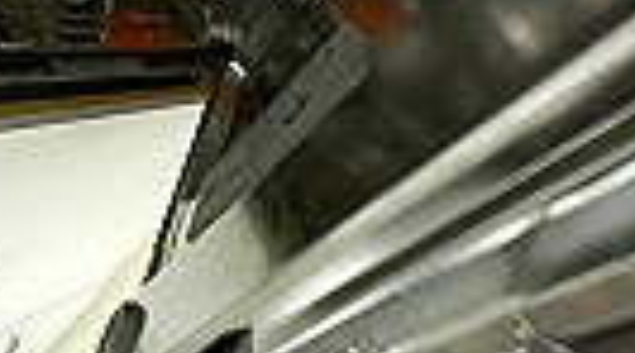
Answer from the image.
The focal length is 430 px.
> i need the depth for the surface at [260, 293]
a) 1.6 inches b) 2.9 inches c) 5.2 inches d) 9.4 inches
d
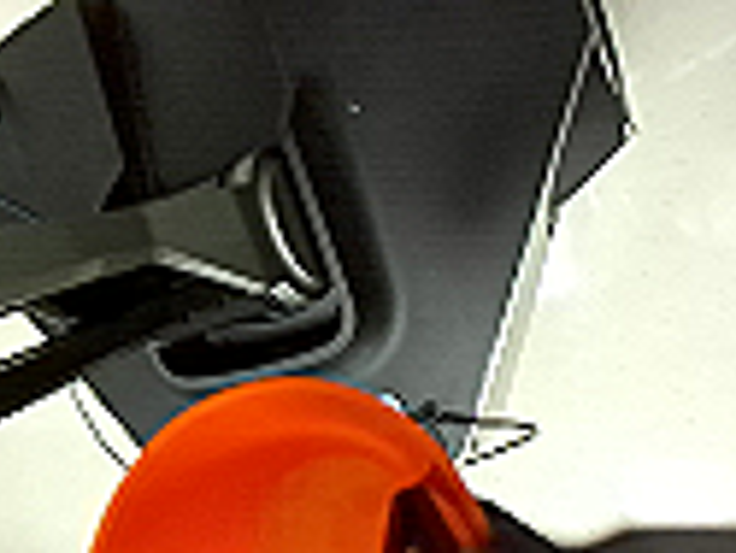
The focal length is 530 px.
> i need the depth for the surface at [356, 97]
a) 16.7 inches b) 29.3 inches c) 9.5 inches
a
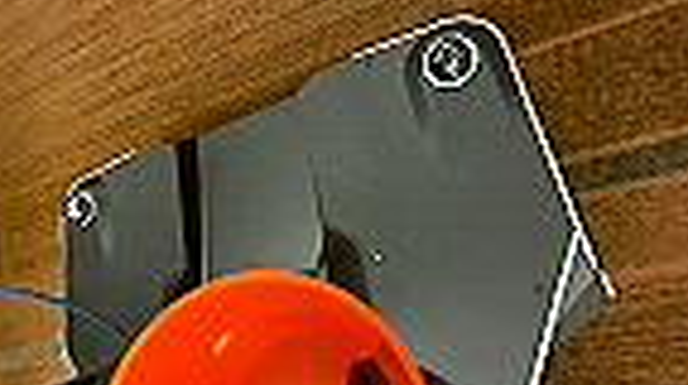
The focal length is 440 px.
> i need the depth for the surface at [339, 204]
a) 29.3 inches b) 18.4 inches
b
